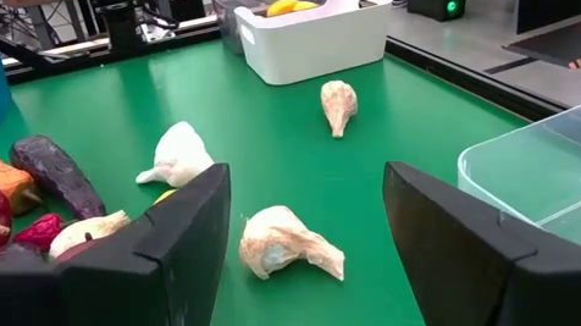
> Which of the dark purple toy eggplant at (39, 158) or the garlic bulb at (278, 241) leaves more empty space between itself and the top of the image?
The garlic bulb.
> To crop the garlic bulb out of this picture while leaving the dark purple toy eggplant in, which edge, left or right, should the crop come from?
Right.
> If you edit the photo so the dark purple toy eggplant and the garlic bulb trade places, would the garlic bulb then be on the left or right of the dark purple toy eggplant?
Left.
